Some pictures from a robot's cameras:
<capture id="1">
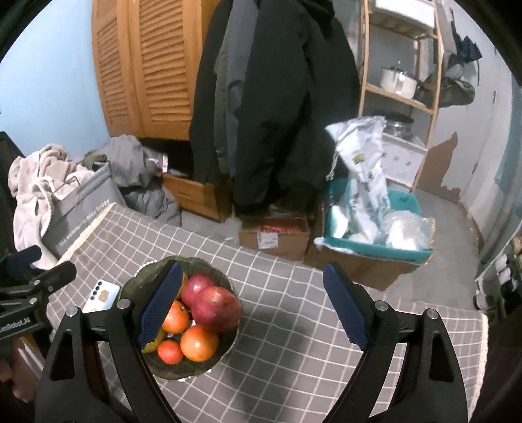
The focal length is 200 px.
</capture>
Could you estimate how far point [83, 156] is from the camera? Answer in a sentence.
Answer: Its depth is about 59.7 cm.
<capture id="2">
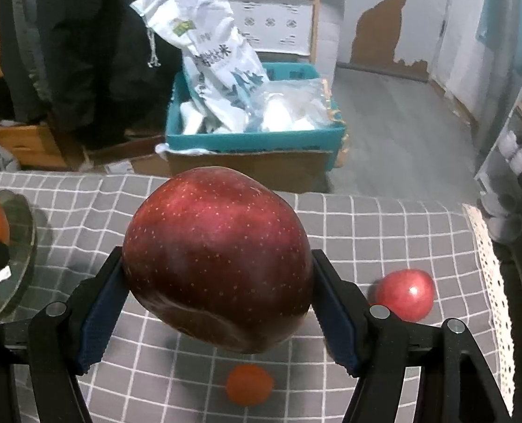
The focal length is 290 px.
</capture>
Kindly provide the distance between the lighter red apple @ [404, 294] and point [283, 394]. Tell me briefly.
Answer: Somewhere around 16.0 cm.
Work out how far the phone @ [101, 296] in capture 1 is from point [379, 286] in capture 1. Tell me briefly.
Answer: Roughly 81.3 cm in a straight line.
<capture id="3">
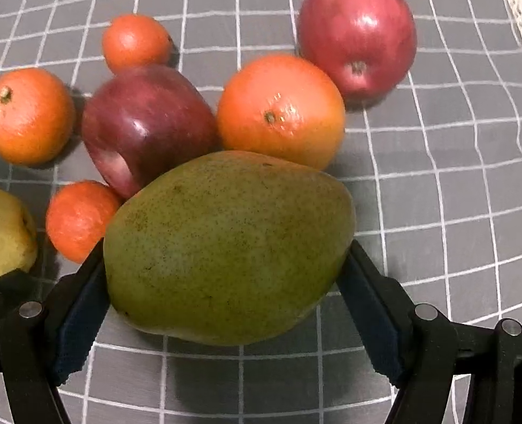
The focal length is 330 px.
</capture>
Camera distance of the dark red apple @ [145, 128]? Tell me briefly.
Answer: Approximately 12.9 cm.
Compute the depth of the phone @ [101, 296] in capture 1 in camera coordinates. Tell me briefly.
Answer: Somewhere near 32.4 cm.
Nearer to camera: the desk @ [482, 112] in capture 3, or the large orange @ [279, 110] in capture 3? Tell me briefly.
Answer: Should be the large orange.
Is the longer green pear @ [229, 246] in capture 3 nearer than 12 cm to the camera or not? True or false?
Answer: true
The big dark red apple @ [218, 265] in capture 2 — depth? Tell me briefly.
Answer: Looks like 7.9 cm.
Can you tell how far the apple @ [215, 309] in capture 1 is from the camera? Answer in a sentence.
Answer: I'd estimate 24.7 cm.
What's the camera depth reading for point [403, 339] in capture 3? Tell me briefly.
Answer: Looks like 7.1 cm.
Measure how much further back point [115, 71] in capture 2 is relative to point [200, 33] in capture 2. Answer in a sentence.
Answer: I'd say 8.7 cm.
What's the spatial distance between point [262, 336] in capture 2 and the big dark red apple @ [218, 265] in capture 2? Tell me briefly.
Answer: ~3.2 cm
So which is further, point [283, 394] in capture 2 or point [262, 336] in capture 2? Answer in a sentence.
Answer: Point [283, 394] in capture 2 is the more distant one.
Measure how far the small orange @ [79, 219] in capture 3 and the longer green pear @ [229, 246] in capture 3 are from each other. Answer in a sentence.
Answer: My estimate is 9.6 cm.
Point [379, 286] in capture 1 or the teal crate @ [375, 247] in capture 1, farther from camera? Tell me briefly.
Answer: Farther: point [379, 286] in capture 1
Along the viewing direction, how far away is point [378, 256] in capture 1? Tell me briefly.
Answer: 45.8 cm or so.
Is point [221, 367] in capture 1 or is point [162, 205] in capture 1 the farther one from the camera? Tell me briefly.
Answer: Looks like point [162, 205] in capture 1.
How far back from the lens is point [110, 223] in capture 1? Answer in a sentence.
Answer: It's 47.8 cm away.
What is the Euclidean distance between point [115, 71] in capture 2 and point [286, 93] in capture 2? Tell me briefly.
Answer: roughly 40.7 cm
